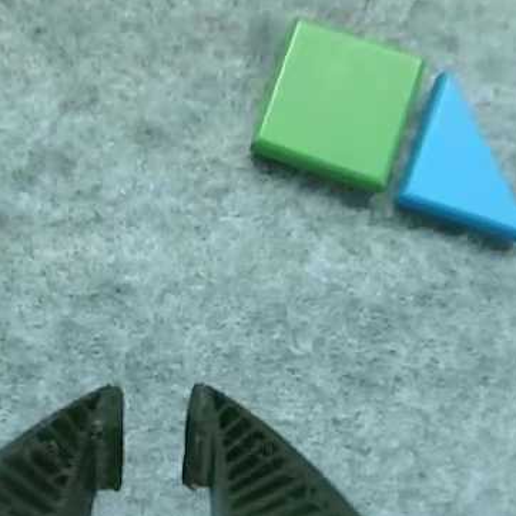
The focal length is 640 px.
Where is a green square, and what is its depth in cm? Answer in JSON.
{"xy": [341, 103], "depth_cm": 16.4}
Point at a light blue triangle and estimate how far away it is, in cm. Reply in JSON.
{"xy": [455, 168], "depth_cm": 16.6}
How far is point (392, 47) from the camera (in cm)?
17.3
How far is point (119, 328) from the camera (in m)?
0.166
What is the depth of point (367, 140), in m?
0.162
